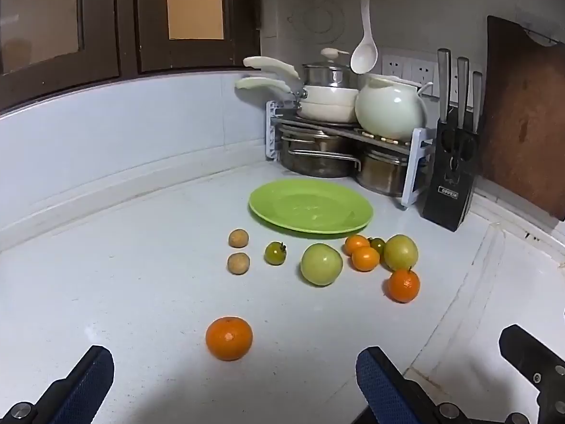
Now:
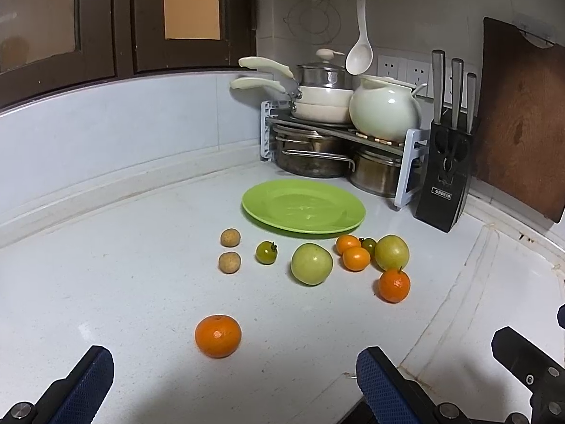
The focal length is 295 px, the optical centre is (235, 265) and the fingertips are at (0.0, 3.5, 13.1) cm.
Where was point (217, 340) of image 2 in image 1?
[228, 342]
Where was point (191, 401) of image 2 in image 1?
[200, 405]
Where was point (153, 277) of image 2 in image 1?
[161, 278]
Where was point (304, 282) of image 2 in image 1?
[313, 282]
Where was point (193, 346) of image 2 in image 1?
[203, 348]
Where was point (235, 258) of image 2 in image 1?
[244, 259]
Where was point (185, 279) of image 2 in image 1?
[194, 281]
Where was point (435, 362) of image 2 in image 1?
[445, 362]
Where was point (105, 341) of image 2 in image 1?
[110, 343]
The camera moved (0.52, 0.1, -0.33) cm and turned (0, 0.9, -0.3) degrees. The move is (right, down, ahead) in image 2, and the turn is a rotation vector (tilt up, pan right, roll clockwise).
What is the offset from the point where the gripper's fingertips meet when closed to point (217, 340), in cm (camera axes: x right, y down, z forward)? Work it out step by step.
In image 1: (228, 342)
Lens distortion: small
Without the rotation = (228, 342) rotated by (0, -0.9, 0.3) degrees = (223, 342)
Disparity in x = 223 - 217 = 6 px, too small to triangulate
Depth by eye ≈ 25.5 cm
Right of the camera ≈ -1.6 cm
Down from the camera ≈ 6.7 cm
From the fingertips = (right, down, depth) - fingertips = (-1.6, 6.7, 25.5) - (0.0, 3.5, 13.1) = (-1.6, 3.2, 12.4) cm
Between the fingers? no
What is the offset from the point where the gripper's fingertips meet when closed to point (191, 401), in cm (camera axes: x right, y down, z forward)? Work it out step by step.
In image 1: (200, 405)
Lens distortion: too large to triangulate
Depth by eye ≈ 23.2 cm
Right of the camera ≈ -3.8 cm
Down from the camera ≈ 11.7 cm
From the fingertips = (right, down, depth) - fingertips = (-3.8, 11.7, 23.2) - (0.0, 3.5, 13.1) = (-3.8, 8.2, 10.1) cm
Between the fingers? no
